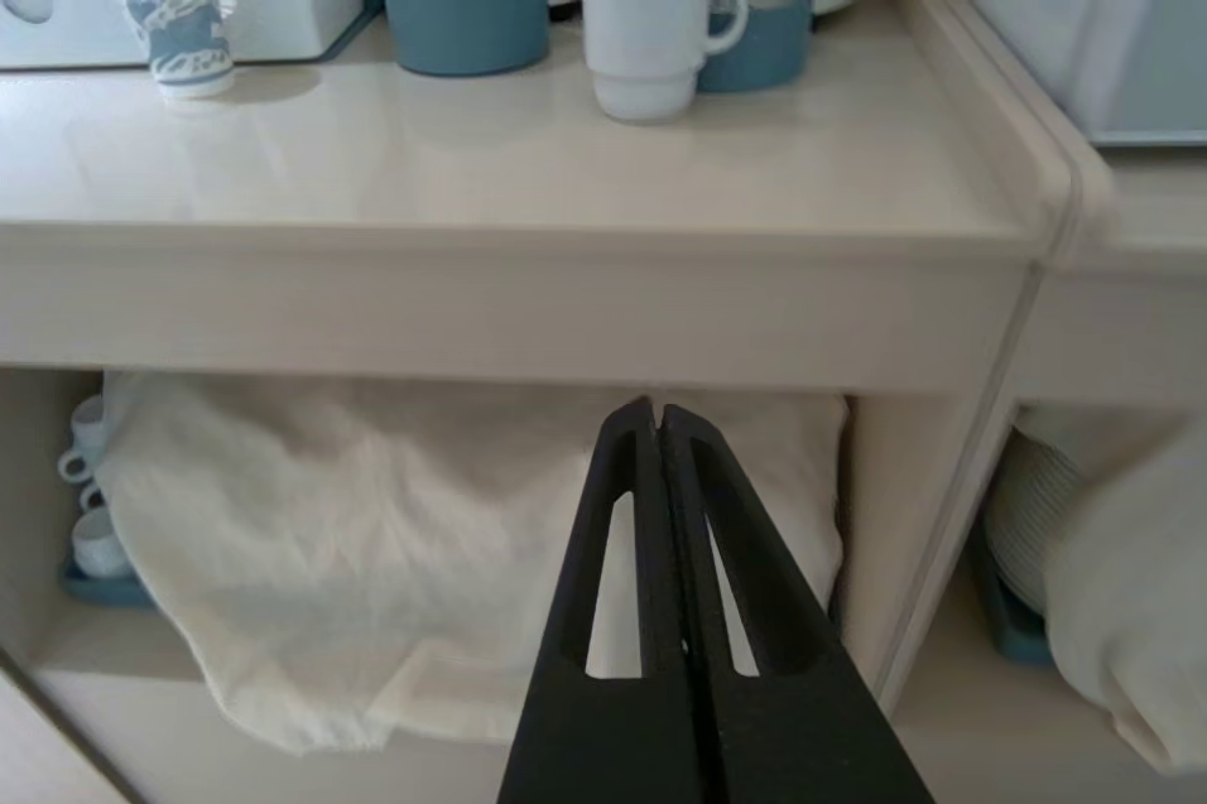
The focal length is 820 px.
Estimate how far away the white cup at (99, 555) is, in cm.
84.4
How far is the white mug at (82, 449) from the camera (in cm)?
89.1
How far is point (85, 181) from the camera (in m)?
0.481
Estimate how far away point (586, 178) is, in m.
0.460
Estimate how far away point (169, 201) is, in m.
0.457
